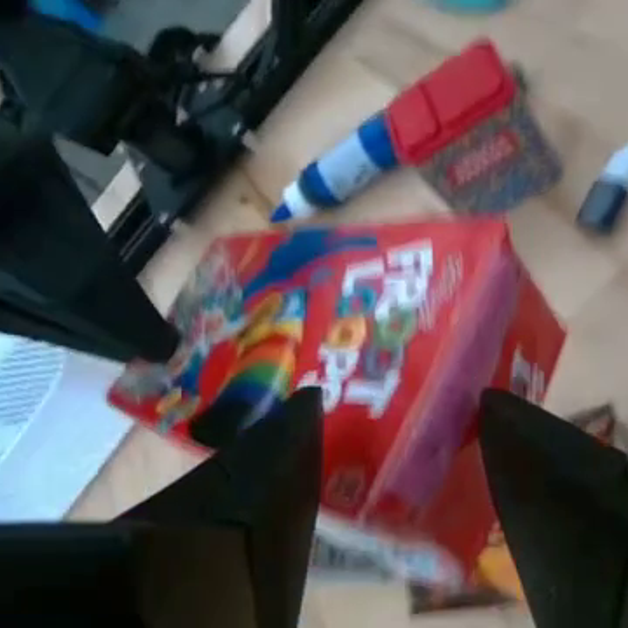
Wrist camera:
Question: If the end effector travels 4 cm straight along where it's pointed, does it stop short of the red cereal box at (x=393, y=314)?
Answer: no

